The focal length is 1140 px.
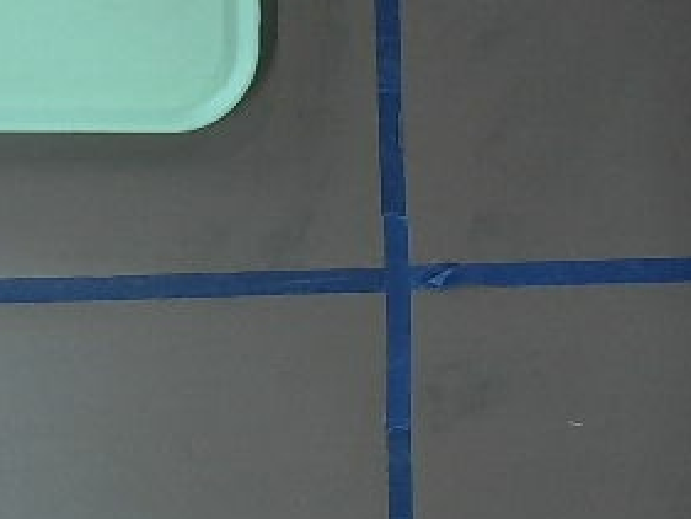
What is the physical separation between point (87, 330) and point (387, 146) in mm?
145

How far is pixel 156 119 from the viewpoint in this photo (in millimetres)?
459

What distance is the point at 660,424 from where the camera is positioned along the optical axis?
0.49 metres

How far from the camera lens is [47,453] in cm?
46.9

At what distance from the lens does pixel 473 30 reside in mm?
469

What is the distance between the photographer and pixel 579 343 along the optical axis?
0.48m

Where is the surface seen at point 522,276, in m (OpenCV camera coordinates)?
(0.073, 0.007, 0.478)

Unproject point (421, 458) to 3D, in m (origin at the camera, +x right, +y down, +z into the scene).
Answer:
(0.032, 0.083, 0.480)

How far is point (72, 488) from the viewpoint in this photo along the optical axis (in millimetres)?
471

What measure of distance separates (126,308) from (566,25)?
21.4 centimetres

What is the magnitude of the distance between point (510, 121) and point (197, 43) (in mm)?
131

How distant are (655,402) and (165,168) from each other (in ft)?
0.74

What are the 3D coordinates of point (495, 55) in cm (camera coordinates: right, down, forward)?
(6.1, -8.3, 47.1)

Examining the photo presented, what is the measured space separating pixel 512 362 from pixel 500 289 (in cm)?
3.1

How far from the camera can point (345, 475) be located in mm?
479

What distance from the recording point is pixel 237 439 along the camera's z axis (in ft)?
1.56

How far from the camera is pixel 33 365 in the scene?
1.529 feet

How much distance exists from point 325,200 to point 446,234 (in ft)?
0.17
